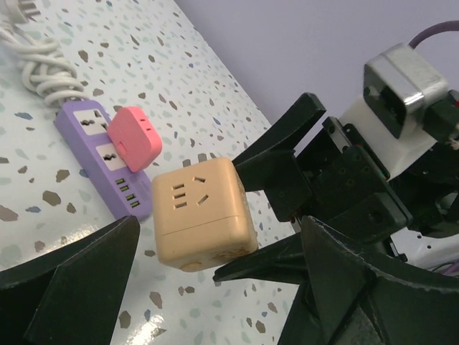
the pink adapter left/right from fingers: 9.7 cm left
fingertips nearer the beige cube plug or the purple power strip: the beige cube plug
the pink adapter depth along approach from the gripper tips: 15.2 cm
